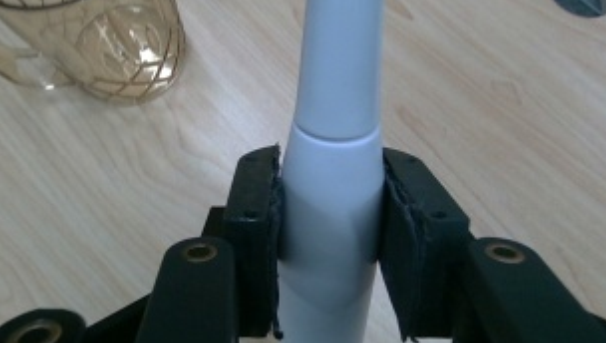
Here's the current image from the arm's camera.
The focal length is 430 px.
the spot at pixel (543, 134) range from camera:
260 mm.
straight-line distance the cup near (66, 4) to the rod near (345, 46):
123 mm.
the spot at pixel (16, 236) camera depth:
227 mm.
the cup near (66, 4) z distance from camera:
148 mm.
